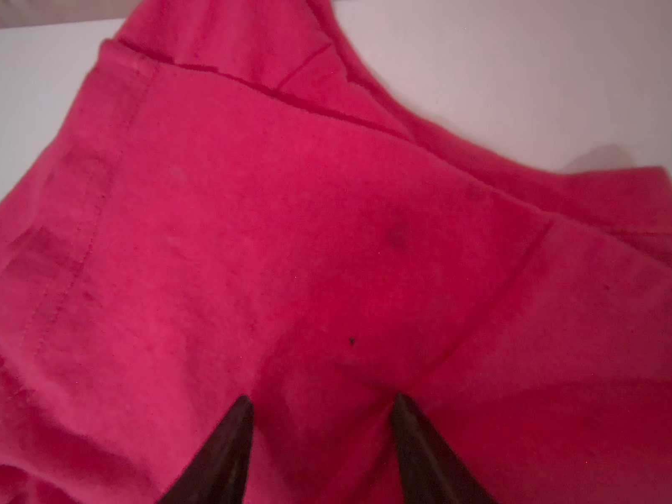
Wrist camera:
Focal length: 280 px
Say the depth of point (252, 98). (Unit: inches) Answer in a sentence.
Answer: The distance from the camera to point (252, 98) is 4.3 inches.
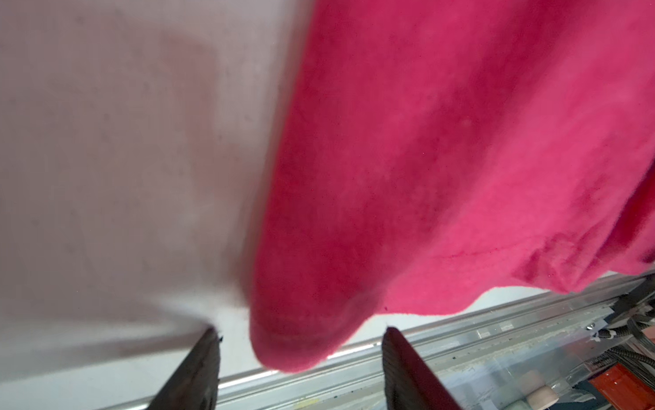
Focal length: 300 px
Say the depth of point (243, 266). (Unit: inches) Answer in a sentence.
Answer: The distance from the camera to point (243, 266) is 3.1 inches.
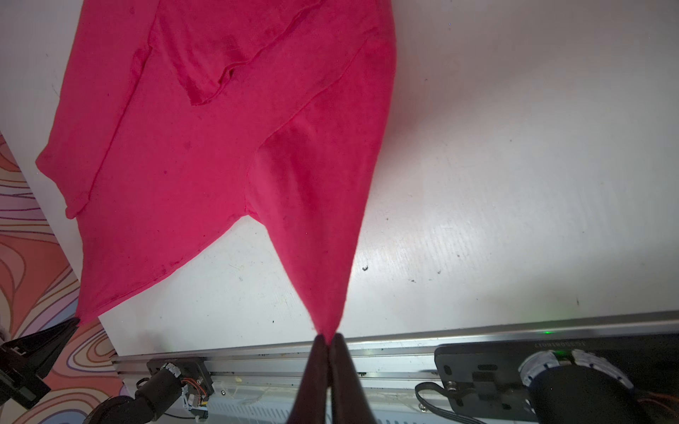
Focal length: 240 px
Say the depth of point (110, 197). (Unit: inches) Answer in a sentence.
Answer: The distance from the camera to point (110, 197) is 16.6 inches.
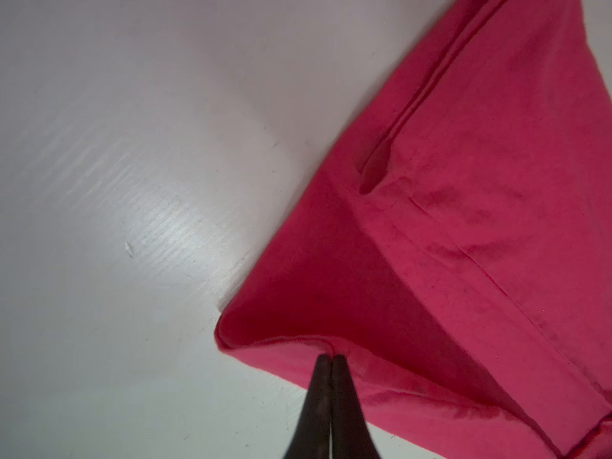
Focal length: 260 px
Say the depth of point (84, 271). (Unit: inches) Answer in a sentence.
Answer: The distance from the camera to point (84, 271) is 5.5 inches.
